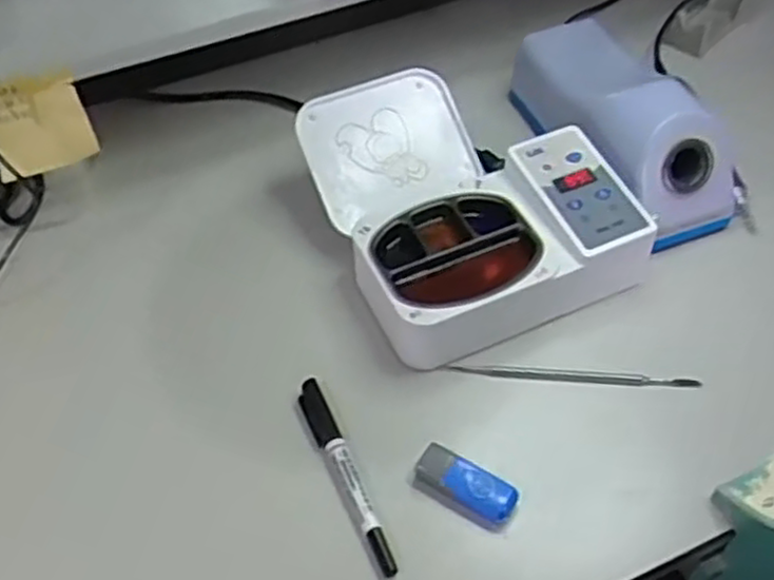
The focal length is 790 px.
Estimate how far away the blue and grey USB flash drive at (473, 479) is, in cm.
48.3
